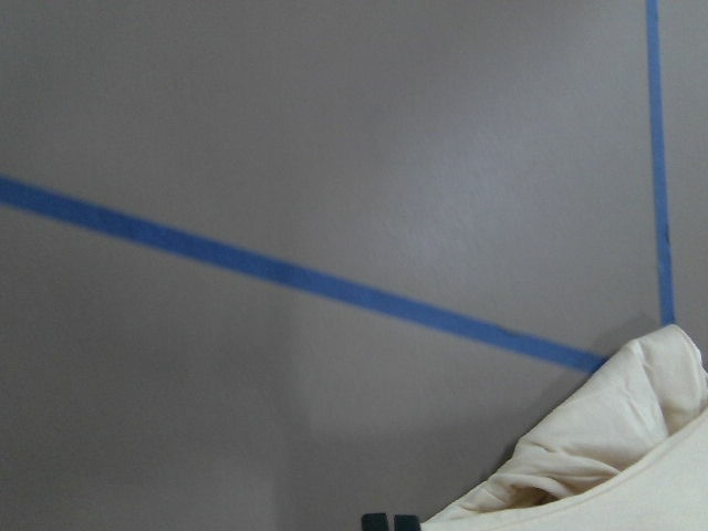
**Question:** I want to know how far the point at (605, 220) is from the camera.
**Answer:** 0.276 m

**Question:** Looking at this photo, what's the depth of the point at (465, 289)?
**Answer:** 0.237 m

**Question:** is the point at (481, 415) further away than 0.4 m from cam
**Answer:** No

**Question:** Say the depth of the point at (28, 104).
**Answer:** 0.199 m

**Question:** What is the distance between the camera and the point at (87, 68)?
**Answer:** 0.210 m

